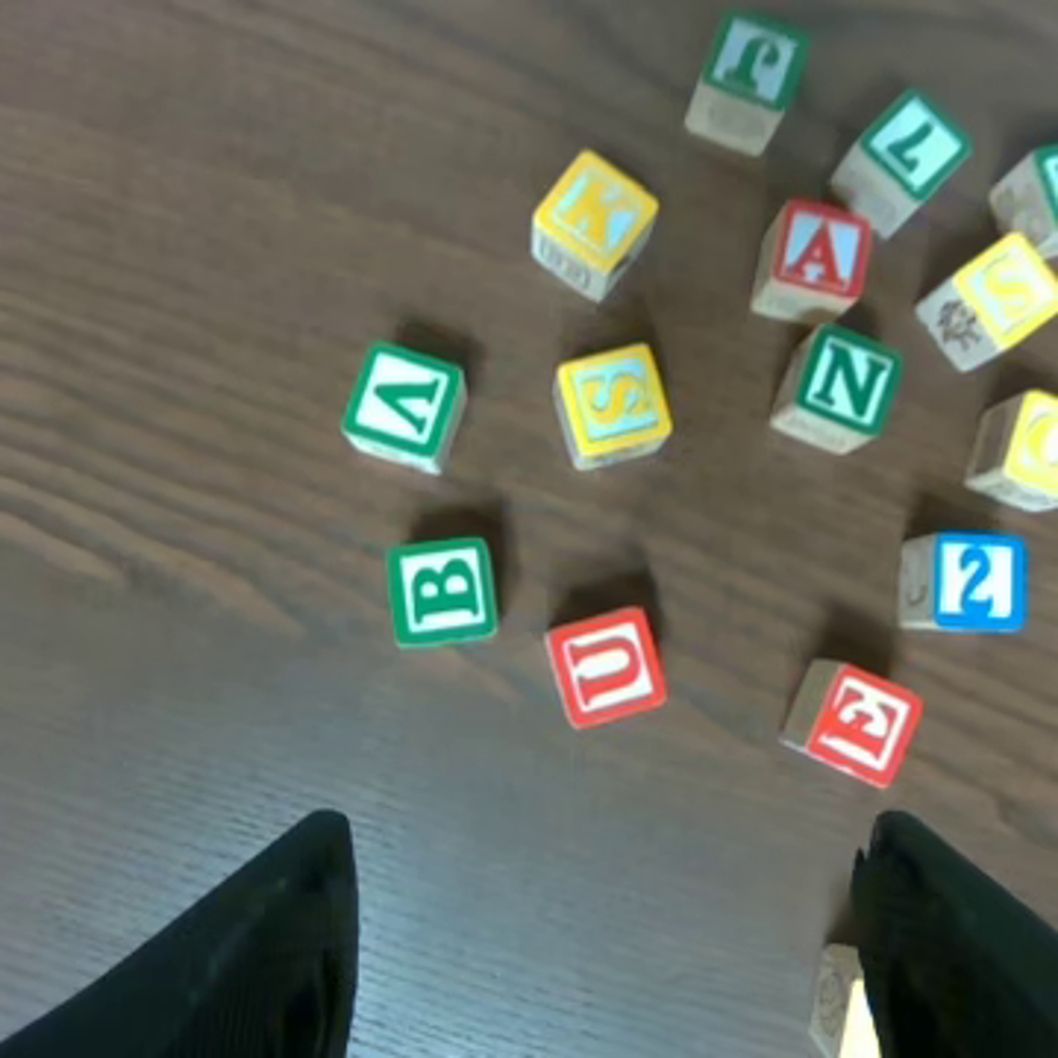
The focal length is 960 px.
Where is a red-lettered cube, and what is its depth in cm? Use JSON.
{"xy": [603, 656], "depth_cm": 28.8}
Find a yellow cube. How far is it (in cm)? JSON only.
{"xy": [598, 216], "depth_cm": 30.2}
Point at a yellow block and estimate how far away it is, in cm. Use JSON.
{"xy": [1009, 283], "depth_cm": 31.1}
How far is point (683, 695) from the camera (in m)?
0.32
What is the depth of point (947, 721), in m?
0.33
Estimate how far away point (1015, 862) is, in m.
0.32
